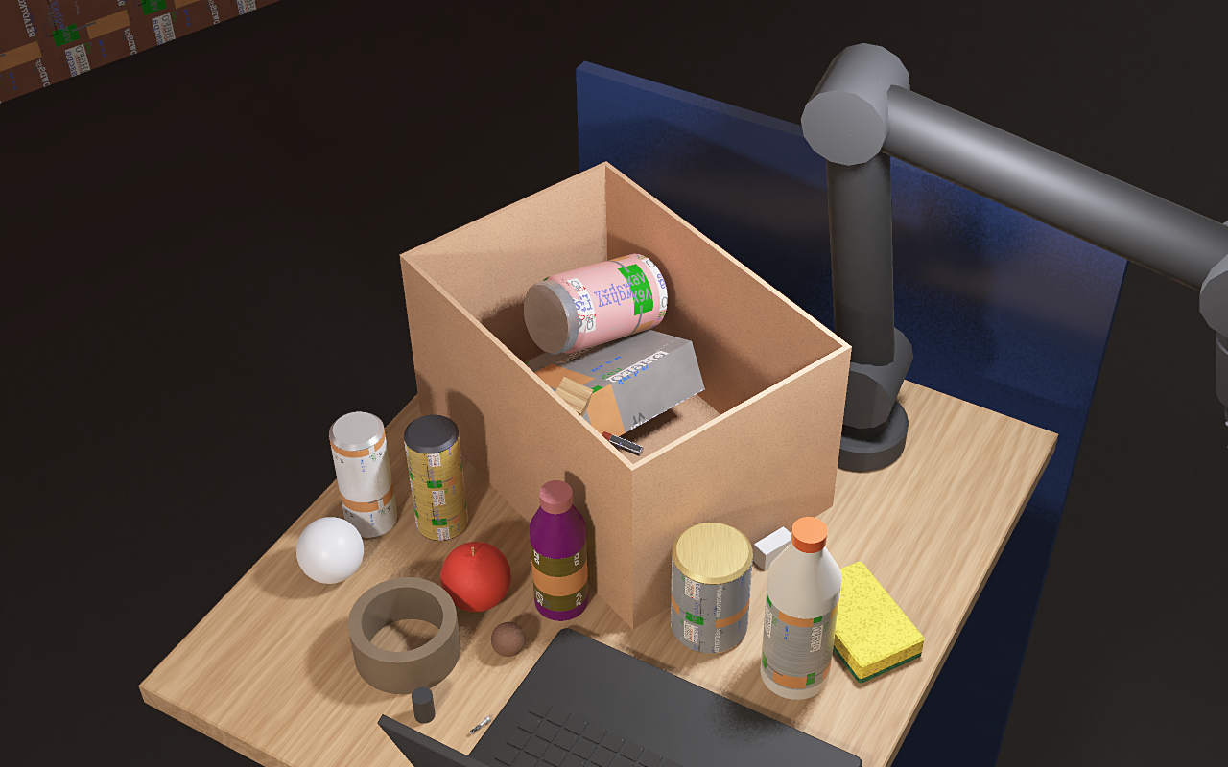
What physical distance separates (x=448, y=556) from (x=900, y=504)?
469 mm

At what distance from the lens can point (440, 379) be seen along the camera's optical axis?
1.665 metres

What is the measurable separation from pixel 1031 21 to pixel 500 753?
3129 mm

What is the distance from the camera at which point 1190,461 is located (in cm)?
292.2

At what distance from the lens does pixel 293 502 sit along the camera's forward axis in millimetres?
2875

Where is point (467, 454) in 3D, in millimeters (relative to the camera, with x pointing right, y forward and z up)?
(-155, 1697, -76)

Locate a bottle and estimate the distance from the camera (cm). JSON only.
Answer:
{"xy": [800, 614], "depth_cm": 139.1}

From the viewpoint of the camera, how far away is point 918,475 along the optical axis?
168.1 centimetres

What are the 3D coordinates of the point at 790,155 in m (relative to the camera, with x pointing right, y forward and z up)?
(0.197, 1.795, 0.255)

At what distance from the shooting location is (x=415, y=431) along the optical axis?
1.546 metres

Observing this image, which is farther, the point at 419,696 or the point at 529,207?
the point at 529,207

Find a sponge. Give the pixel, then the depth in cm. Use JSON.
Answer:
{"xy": [872, 627], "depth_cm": 150.1}

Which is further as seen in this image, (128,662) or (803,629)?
(128,662)

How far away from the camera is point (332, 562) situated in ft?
5.056

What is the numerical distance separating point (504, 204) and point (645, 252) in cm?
182.7

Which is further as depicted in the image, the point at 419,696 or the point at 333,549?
the point at 333,549

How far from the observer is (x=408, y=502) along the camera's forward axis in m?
1.661

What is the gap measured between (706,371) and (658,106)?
33.1 centimetres

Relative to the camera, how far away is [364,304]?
3275 mm
